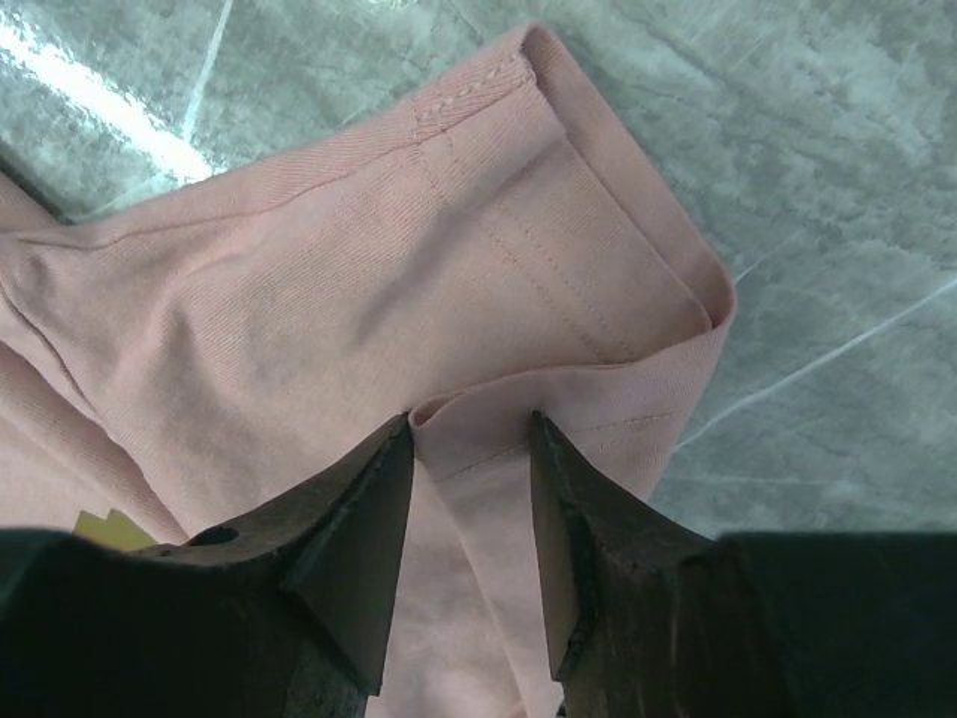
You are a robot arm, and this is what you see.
By how much should the gripper move forward to bring its tips level with the pink cloth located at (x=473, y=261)? Give it in millimeters.
approx. 15 mm

